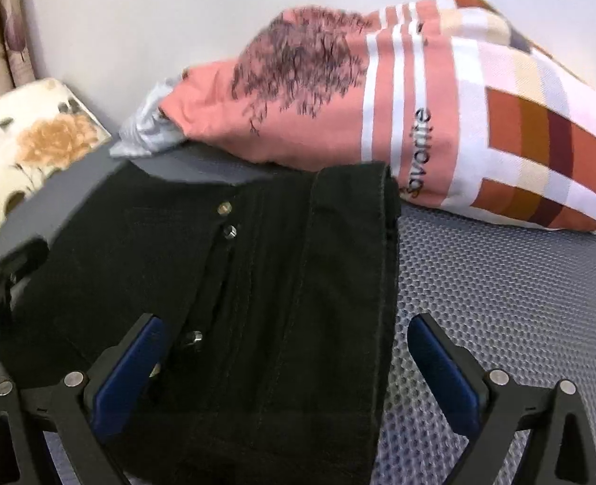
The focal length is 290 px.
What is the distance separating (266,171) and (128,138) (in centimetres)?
24.1

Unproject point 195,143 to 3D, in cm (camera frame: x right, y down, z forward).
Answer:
(-14.2, -13.6, 36.8)

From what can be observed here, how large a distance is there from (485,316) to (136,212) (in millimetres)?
261

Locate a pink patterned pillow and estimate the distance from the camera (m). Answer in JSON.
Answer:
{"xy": [430, 114], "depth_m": 0.188}

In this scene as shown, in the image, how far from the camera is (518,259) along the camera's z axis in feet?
0.621

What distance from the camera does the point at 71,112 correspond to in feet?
1.455

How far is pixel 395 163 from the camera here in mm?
213

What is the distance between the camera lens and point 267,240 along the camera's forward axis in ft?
0.497

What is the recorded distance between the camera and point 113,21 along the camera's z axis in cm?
36.3

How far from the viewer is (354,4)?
279 mm

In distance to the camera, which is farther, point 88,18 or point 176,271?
point 88,18

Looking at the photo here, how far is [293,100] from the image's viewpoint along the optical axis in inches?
9.25

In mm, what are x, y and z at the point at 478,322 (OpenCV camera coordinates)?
(118, 53, 159)

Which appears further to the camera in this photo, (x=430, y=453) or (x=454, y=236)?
(x=454, y=236)

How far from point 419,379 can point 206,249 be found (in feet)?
0.464

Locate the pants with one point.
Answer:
(304, 336)

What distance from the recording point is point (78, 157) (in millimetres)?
417

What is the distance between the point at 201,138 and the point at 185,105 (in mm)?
59

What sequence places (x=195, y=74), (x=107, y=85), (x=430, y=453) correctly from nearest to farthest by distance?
(x=430, y=453) < (x=195, y=74) < (x=107, y=85)
